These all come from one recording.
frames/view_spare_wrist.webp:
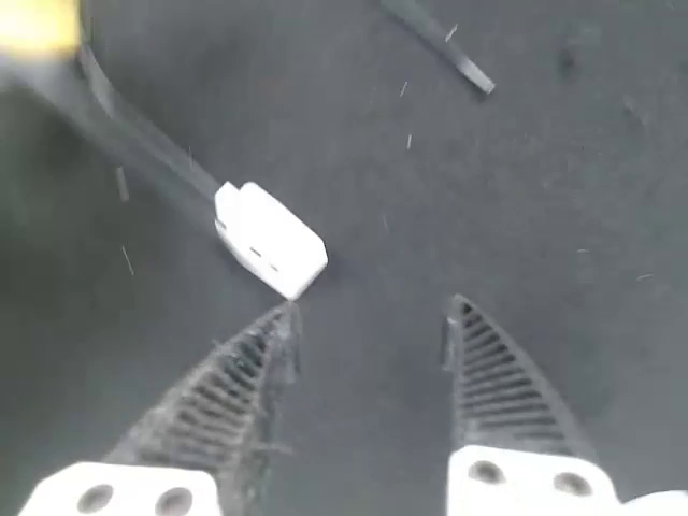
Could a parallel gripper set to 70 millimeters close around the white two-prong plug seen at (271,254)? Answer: Yes.
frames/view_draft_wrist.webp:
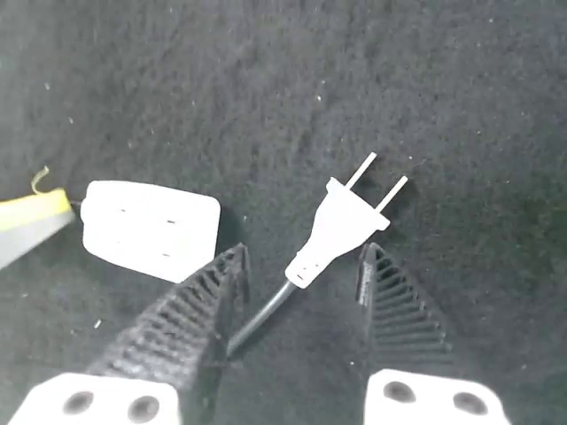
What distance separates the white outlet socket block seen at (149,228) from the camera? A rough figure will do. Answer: 144 millimeters.
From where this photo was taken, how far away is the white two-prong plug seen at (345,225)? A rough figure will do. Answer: 139 millimeters.
